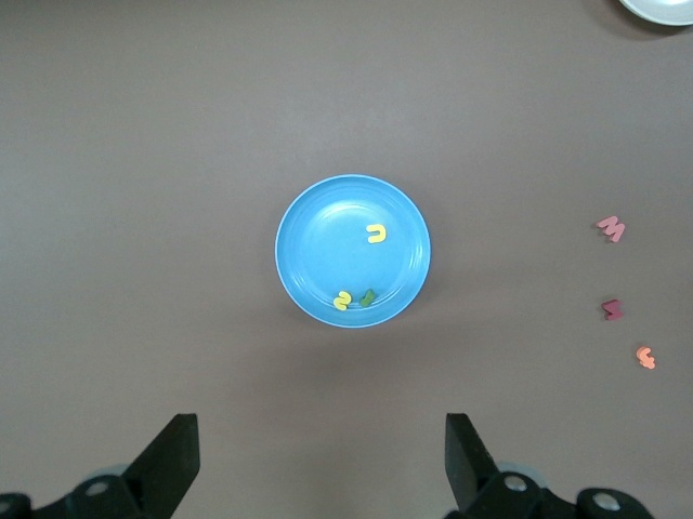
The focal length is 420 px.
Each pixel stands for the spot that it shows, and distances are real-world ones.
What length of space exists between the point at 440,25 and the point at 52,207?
0.56 m

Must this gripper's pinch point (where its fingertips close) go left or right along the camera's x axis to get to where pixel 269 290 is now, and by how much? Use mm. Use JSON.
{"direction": "left", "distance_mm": 99}

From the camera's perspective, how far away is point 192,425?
5.71 inches

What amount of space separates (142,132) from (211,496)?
524 millimetres

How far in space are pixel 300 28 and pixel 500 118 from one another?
0.28 m

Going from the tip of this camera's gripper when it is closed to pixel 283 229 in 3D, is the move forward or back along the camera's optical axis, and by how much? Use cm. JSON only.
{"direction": "forward", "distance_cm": 37.1}

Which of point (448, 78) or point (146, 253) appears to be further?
point (146, 253)

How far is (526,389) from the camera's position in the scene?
58.5 centimetres

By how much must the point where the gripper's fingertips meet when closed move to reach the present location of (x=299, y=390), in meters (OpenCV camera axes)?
(-0.061, 0.116, 0.424)

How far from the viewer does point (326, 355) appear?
0.58 m

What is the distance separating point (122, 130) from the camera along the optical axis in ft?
1.77

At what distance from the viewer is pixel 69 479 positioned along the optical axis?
61.1 centimetres

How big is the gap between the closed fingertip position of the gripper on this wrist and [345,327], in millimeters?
383

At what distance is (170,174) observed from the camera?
1.796ft

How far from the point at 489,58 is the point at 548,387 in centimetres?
44.7

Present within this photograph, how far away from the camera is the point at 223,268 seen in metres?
0.56

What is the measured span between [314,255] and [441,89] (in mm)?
267

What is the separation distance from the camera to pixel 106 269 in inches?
22.31

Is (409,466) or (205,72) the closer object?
(205,72)

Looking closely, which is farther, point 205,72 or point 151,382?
point 151,382

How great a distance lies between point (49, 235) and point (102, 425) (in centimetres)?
27.9

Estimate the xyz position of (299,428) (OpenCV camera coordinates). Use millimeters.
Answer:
(-72, 235, 597)

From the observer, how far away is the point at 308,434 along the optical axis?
598mm

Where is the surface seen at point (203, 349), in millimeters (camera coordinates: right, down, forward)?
(-204, 119, 582)

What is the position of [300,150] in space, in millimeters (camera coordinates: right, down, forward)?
(-64, -147, 541)
